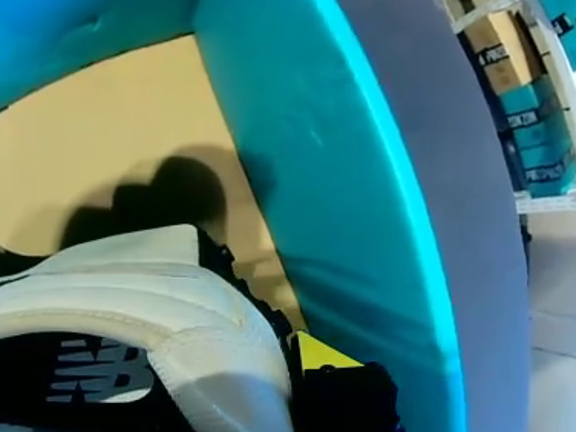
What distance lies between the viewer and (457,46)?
0.317m

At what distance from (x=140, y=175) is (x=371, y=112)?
15.3 centimetres

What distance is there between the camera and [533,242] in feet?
4.645

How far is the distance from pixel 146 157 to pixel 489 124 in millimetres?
370

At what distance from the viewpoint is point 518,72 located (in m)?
0.829

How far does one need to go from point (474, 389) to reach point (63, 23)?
50.8cm

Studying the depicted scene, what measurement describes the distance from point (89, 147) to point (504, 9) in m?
1.336

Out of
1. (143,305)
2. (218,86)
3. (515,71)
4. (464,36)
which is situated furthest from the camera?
(464,36)

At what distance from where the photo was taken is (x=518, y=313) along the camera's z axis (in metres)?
0.342

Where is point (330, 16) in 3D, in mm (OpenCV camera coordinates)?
(14, -62, 86)

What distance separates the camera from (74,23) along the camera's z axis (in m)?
0.125

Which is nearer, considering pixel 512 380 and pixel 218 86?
pixel 218 86

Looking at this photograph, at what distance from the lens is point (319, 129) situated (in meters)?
0.116

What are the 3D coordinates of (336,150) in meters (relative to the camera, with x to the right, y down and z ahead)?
(0.017, -0.023, 0.112)

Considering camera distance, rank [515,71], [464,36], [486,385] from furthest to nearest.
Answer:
[464,36] > [515,71] > [486,385]

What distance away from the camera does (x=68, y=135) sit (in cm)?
16.9

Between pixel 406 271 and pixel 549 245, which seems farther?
pixel 549 245

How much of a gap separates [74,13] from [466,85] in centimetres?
38.1

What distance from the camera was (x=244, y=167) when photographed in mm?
213

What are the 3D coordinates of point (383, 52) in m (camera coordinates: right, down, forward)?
(0.093, -0.156, 0.271)

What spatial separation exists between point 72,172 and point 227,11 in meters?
0.135

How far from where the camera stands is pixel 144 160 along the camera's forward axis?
18.9 cm

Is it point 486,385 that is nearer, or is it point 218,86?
point 218,86
